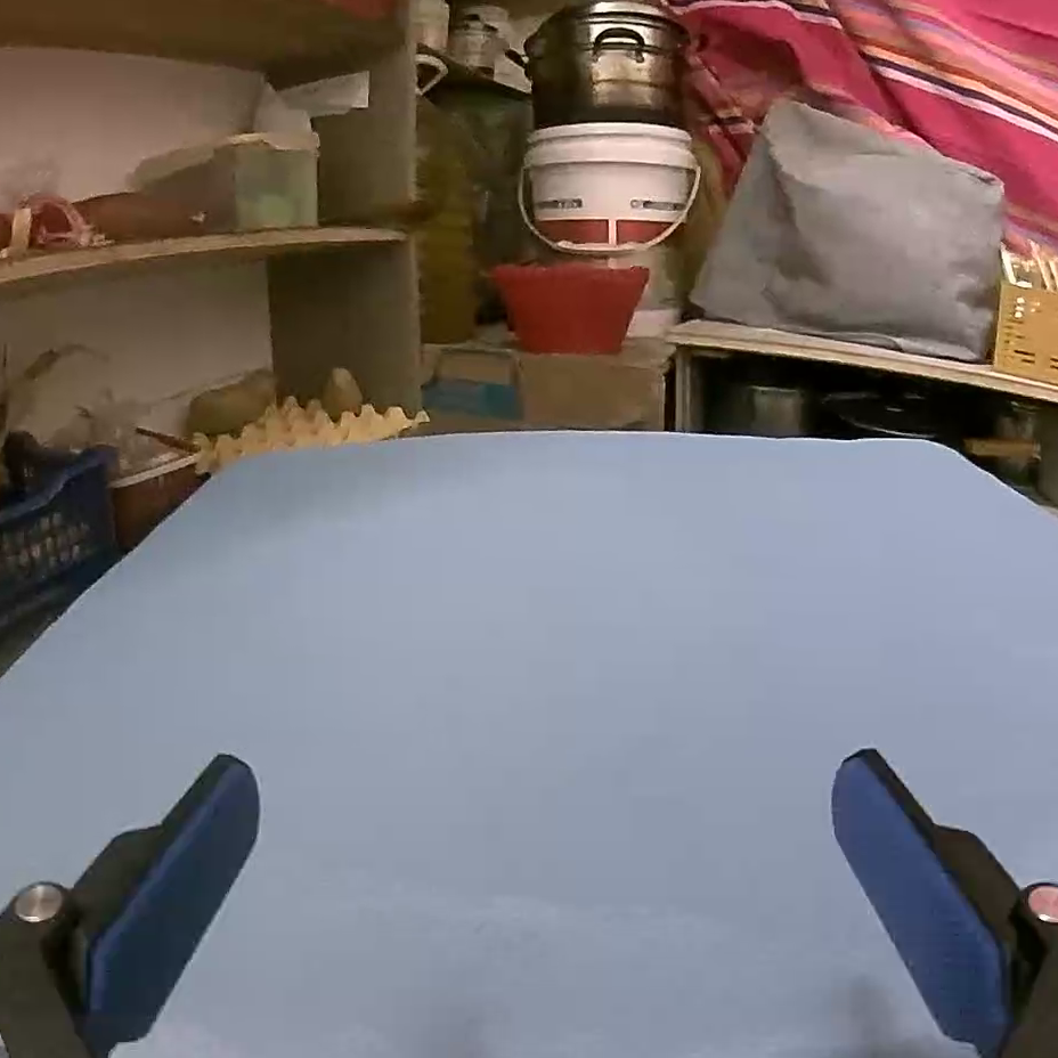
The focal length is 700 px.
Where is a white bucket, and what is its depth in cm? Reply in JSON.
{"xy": [609, 190], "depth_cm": 103.5}
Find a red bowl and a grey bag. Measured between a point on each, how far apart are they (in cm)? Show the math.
Red bowl: at (569, 304), depth ≈ 92.7 cm
Grey bag: at (857, 242), depth ≈ 88.0 cm
Gap in the image plane ≈ 43.8 cm
Depth gap = 92.7 - 88.0 = 4.7 cm
Distance = sqrt(gap in the image plane^2 + depth gap^2) = sqrt(43.8^2 + 4.7^2) = 44.1 cm
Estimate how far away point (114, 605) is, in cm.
36.9
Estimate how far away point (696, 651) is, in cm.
32.6
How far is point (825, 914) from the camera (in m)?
0.18
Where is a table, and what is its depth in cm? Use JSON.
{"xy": [540, 624], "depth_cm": 35.2}
